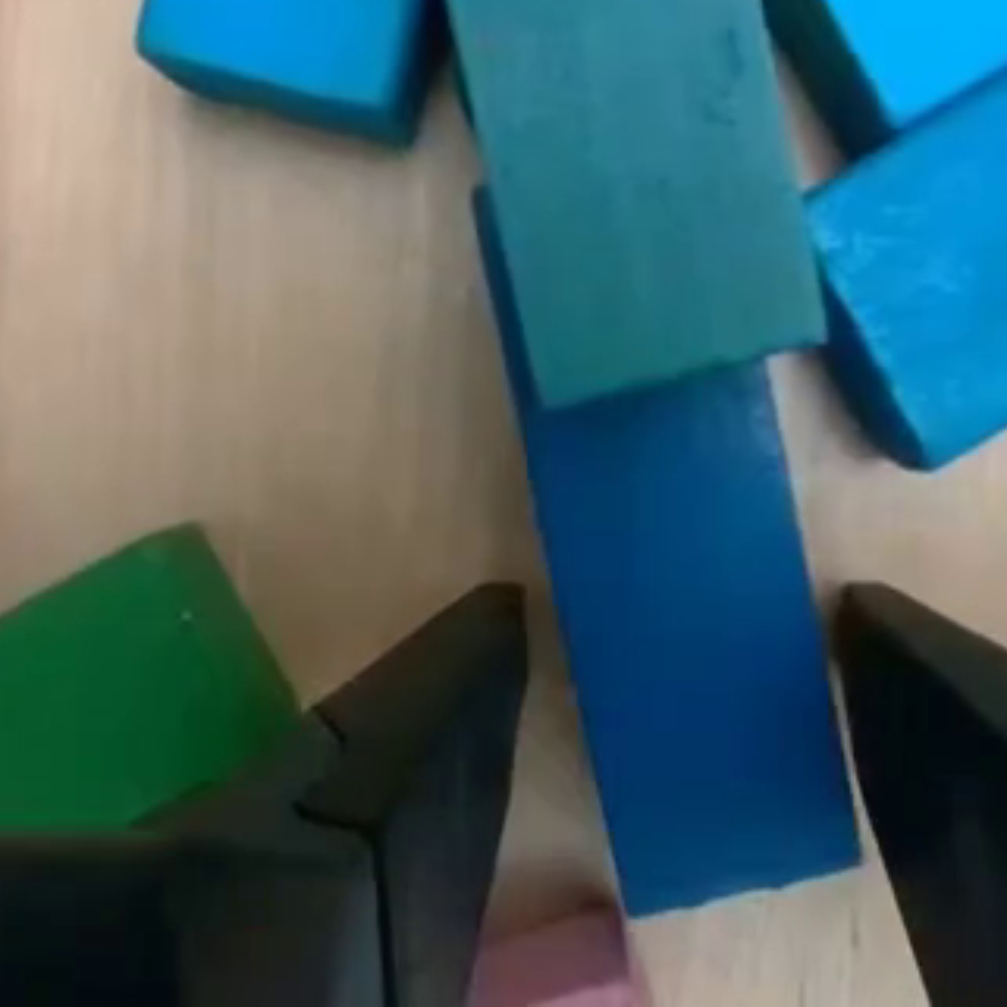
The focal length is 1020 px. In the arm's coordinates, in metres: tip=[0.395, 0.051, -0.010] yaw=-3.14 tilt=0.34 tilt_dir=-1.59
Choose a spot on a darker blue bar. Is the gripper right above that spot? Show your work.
Darker blue bar: pixel (694, 632)
Spot straight below the gripper: (683, 619)
Offset right in the image ≈ -0.001 m
Offset up in the image ≈ 0.003 m
Image right, in the arm's axes = (cos(yaw), sin(yaw)) = (cos(-3.14), sin(-3.14)) = (-1.000, -0.002)
Image up, in the arm's axes = (-sin(yaw), cos(yaw)) = (0.002, -1.000)
Move = offset right · image right + offset up · image up = -0.001 · (-1.000, -0.002) + 0.003 · (0.002, -1.000) = (0.001, -0.003) m
Goal = tip + move = (0.395, 0.051) + (0.001, -0.003) = (0.396, 0.048) m
Length of the move = √(0.001² + (-0.003)²) = 0.003 m
Lined up (within 0.02 m)? 0.003 < 0.02, so yes
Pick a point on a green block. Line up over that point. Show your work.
Green block: pixel (14, 710)
Spot straight below the gripper: (683, 619)
Offset right in the image ≈ -0.061 m
Offset up in the image ≈ -0.004 m
Image right, in the arm's axes = (cos(yaw), sin(yaw)) = (cos(-3.14), sin(-3.14)) = (-1.000, -0.002)
Image up, in the arm's axes = (-sin(yaw), cos(yaw)) = (0.002, -1.000)
Move = offset right · image right + offset up · image up = -0.061 · (-1.000, -0.002) + (-0.004) · (0.002, -1.000) = (0.061, 0.004) m
Goal = tip + move = (0.395, 0.051) + (0.061, 0.004) = (0.456, 0.055) m
Length of the move = √(0.061² + 0.004²) = 0.061 m
Already lined up (within 0.02 m)? 0.061 ≥ 0.02, so no
